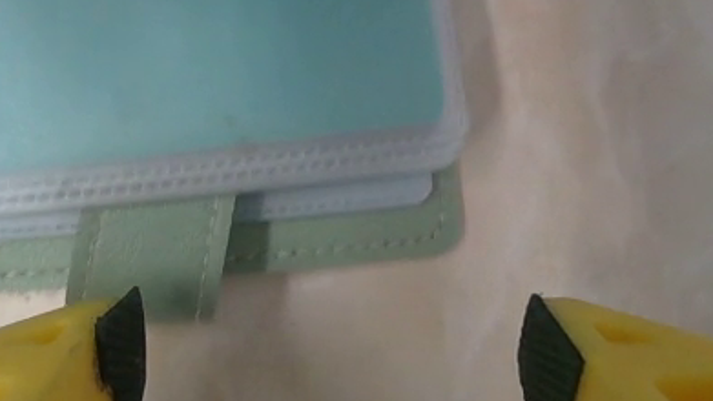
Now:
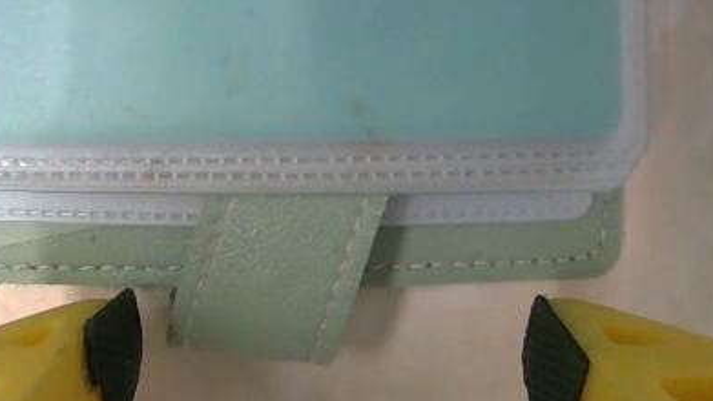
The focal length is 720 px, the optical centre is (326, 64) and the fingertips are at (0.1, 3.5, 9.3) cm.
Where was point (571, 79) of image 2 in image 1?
[393, 81]
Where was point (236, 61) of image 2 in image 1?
[126, 93]
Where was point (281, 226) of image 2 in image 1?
[150, 229]
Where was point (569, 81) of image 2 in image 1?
[391, 83]
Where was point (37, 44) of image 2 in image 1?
out of view
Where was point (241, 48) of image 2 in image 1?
[129, 82]
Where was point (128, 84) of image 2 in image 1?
[37, 122]
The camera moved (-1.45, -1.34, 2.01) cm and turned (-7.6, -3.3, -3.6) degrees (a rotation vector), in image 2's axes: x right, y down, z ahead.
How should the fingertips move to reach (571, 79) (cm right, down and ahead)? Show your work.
In image 1: (393, 81)
Lens distortion: small
With the camera's turn undone = (393, 81) rotated by (7.6, 3.3, 3.6) degrees = (437, -9)
Disparity in x = 437 - 571 = -134 px
Pixels from centre = 437 - 326 = 111 px
Depth = (focal length × move right - pixels from centre × move ahead) / disparity = (720 × (-1.45) - 111 × 2.01) / (-134) = (-1044 - 223.11) / (-134) = -1267.11 / (-134) = 9.5 cm
Right of the camera = (x - centre x) × depth / focal length = (571 - 326) × 9.5 / 720 = 3.2 cm
Down from the camera = (y - centre y) × depth / focal length = (79 - 64) × 9.5 / 720 = 0.2 cm
Offset = (right, down, depth) - fingertips = (3.2, 0.2, 9.5) - (0.1, 3.5, 9.3) = (3.1, -3.3, 0.2) cm
Would closing now pinch that exact spot? no
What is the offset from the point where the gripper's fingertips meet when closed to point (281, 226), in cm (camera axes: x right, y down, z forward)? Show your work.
In image 1: (150, 229)
Lens distortion: small
With the camera's turn undone = (150, 229) rotated by (7.6, 3.3, 3.6) degrees = (190, 120)
Disparity in y = 120 - 226 = -106 px
Pixels from centre = 120 - 64 = 56 px
Depth = (focal length × move down - pixels from centre × move ahead) / disparity = (720 × (-1.34) - 56 × 2.01) / (-106) = (-964.8 - 112.56) / (-106) = -1077.36 / (-106) = 10.2 cm
Right of the camera = (x - centre x) × depth / focal length = (281 - 326) × 10.2 / 720 = -0.6 cm
Down from the camera = (y - centre y) × depth / focal length = (226 - 64) × 10.2 / 720 = 2.3 cm
Offset = (right, down, depth) - fingertips = (-0.6, 2.3, 10.2) - (0.1, 3.5, 9.3) = (-0.7, -1.2, 0.9) cm
Would closing now pinch that exact spot? maybe
